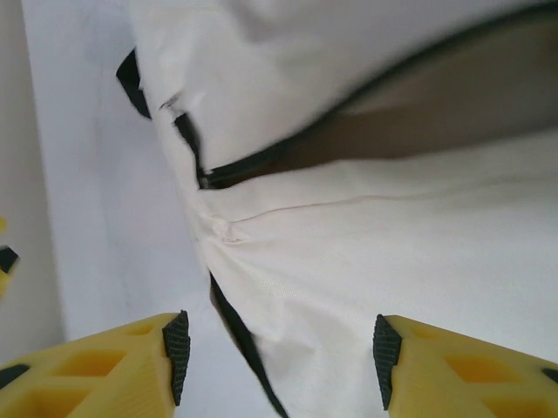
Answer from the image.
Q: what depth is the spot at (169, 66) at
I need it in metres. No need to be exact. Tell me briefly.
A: The depth of the spot at (169, 66) is 0.21 metres.
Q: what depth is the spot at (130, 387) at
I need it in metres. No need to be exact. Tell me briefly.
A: The depth of the spot at (130, 387) is 0.06 metres.
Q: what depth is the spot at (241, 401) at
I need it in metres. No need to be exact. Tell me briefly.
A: The depth of the spot at (241, 401) is 0.31 metres.
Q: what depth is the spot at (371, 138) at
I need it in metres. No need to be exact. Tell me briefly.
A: The depth of the spot at (371, 138) is 0.16 metres.
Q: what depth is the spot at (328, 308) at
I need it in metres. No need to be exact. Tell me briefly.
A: The depth of the spot at (328, 308) is 0.19 metres.
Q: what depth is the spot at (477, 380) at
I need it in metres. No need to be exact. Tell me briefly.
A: The depth of the spot at (477, 380) is 0.07 metres.
